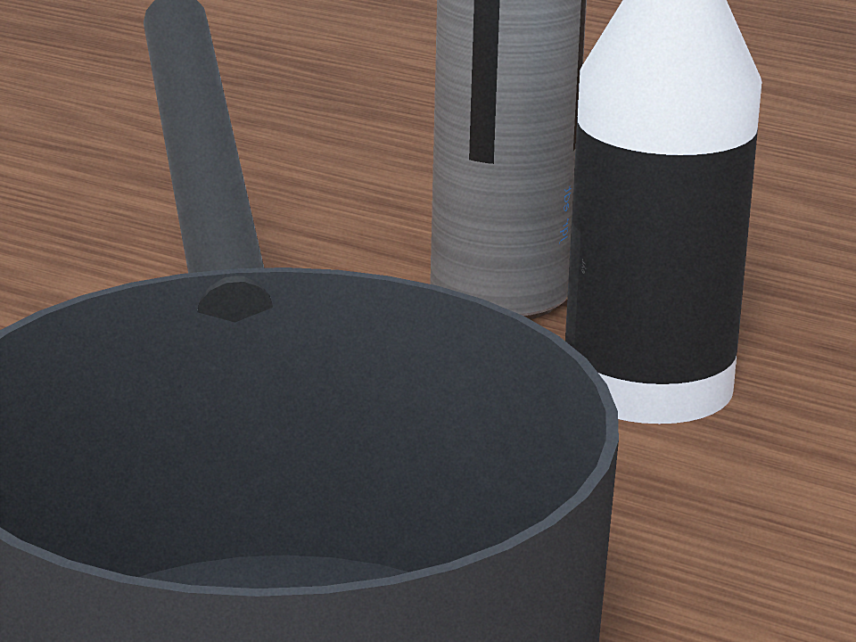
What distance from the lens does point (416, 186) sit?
36.37 inches

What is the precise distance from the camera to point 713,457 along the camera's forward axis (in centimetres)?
71.5

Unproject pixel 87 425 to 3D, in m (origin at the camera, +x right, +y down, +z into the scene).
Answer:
(-0.094, 0.029, 0.605)

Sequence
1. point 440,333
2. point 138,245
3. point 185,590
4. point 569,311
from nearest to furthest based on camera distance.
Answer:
point 185,590
point 440,333
point 569,311
point 138,245

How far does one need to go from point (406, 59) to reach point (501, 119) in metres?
0.316

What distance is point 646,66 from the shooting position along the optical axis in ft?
2.262

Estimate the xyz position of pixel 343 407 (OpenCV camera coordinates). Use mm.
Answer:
(-24, 25, 626)

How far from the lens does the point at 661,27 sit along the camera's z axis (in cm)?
68.9

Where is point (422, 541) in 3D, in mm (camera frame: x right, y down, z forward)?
(-2, 64, 634)

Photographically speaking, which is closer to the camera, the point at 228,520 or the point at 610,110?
the point at 228,520

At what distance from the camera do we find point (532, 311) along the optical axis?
0.801 m

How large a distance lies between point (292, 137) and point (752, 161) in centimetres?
31.0

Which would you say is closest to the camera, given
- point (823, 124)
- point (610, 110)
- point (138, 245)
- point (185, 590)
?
point (185, 590)

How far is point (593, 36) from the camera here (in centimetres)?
111.5

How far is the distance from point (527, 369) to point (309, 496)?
8.9 cm

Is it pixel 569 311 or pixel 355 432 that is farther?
pixel 569 311

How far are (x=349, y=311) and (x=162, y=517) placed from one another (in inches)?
3.27

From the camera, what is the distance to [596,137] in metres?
0.705

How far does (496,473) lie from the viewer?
0.608 m

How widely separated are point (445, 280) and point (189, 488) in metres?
0.199

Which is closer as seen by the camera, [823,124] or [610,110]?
[610,110]

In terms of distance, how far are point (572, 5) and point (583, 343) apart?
119 millimetres

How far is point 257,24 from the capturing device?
1.120 m
